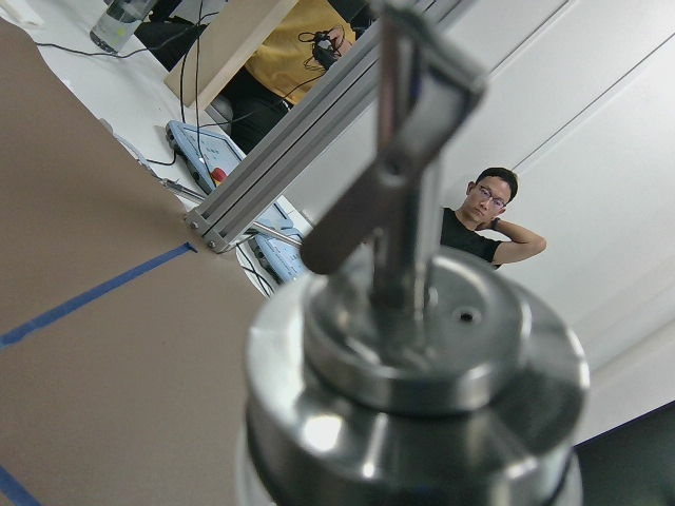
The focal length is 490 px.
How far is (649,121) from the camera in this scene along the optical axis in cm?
226.8

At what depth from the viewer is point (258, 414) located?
0.391ft

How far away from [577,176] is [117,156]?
7.532 ft

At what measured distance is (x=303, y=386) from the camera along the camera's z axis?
120 millimetres

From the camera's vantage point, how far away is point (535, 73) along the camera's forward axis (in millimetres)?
2300

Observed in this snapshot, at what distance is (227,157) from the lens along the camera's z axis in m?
1.136

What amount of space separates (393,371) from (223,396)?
0.400m

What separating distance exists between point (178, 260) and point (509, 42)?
87.72 inches

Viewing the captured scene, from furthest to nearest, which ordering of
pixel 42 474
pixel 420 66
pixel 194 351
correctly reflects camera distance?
pixel 194 351 → pixel 42 474 → pixel 420 66

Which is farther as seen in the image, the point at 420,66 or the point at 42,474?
the point at 42,474

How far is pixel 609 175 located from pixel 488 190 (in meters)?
0.649

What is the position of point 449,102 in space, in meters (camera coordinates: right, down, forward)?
(0.024, -0.033, 0.107)

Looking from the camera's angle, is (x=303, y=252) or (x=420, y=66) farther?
(x=303, y=252)

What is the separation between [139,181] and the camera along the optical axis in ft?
2.036

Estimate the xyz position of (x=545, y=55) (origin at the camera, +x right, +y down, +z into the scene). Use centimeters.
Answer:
(96.6, -91.6, 227.2)

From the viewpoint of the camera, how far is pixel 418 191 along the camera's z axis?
11.4 cm

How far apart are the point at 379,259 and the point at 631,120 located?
262.5 cm

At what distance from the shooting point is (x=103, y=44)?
43.01 inches

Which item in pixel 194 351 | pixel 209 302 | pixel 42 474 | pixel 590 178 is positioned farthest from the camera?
pixel 590 178

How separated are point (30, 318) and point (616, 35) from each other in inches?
101.21

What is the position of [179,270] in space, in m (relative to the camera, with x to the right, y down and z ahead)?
(-0.182, 0.022, 0.558)

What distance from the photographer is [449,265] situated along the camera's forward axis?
0.141m

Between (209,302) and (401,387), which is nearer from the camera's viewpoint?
(401,387)
